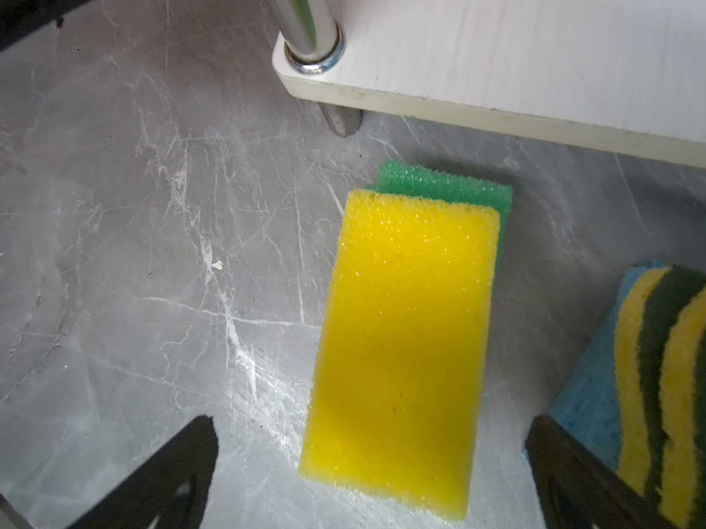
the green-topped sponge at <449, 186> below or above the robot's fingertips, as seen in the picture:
above
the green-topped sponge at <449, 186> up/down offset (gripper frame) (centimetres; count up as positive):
4.3
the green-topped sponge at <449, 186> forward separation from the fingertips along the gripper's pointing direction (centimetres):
9.4
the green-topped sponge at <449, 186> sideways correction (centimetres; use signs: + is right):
3.9
